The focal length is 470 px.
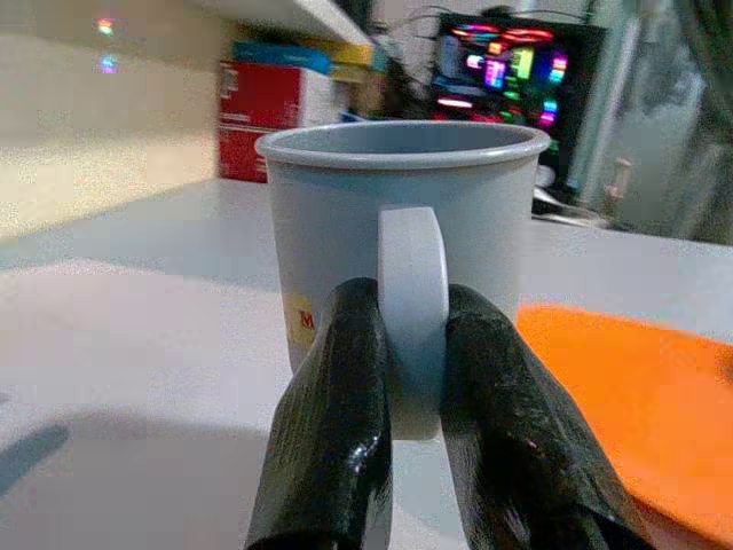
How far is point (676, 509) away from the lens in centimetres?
19.8

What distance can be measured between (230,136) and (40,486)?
73.1 centimetres

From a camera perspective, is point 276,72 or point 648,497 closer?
point 648,497

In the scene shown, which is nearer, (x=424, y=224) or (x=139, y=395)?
(x=424, y=224)

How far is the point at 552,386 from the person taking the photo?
0.214ft

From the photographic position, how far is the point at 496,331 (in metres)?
0.07

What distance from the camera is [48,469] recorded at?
0.643 ft

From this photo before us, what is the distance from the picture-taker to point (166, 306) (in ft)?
1.14

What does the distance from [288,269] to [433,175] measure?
2.24 inches

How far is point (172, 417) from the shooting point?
0.767 feet

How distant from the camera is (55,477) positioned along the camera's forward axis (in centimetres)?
19.3

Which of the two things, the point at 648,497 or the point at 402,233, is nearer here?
the point at 402,233

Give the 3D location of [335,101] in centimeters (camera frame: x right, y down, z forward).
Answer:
(-6.5, -35.9, 97.0)

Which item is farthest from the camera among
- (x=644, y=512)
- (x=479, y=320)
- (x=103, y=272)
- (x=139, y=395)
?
(x=103, y=272)

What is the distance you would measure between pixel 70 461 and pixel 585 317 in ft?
1.16

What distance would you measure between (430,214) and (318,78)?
0.83m

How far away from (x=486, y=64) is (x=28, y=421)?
1285 mm

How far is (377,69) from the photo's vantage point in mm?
973

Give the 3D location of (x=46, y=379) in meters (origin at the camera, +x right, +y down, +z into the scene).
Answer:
(-0.173, 0.058, 0.252)

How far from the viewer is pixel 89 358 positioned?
0.902 feet

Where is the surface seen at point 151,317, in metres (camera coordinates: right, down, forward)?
(-0.152, 0.032, 0.329)

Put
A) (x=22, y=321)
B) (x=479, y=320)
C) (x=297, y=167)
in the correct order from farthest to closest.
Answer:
(x=22, y=321), (x=297, y=167), (x=479, y=320)

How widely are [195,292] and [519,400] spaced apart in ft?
1.16
